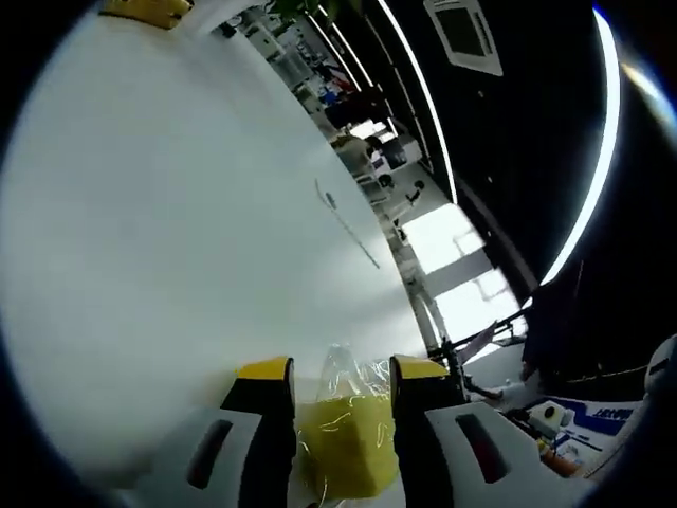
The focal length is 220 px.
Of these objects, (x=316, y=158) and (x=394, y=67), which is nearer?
(x=316, y=158)

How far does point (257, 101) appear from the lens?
0.995ft

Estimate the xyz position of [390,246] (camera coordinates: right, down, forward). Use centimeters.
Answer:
(108.8, -18.2, 501.7)

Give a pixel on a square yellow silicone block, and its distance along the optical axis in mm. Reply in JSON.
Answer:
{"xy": [344, 445], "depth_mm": 89}

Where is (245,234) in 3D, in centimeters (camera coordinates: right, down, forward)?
(-7.3, -1.5, 15.8)

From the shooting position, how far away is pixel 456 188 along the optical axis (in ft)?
16.94

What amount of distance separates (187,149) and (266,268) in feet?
0.37

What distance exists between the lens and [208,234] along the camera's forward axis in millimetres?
121

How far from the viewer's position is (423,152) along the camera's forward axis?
626.6 centimetres

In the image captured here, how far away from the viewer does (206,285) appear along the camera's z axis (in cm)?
10.5

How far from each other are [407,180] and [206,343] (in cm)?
716.5

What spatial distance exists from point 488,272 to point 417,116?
436.7cm

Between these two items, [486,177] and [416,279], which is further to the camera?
[416,279]

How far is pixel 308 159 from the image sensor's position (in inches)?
17.26

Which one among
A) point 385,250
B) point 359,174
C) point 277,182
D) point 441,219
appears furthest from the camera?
point 441,219

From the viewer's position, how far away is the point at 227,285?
0.394ft

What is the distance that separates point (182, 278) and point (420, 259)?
560.3 cm

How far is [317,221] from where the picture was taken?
32.0 centimetres
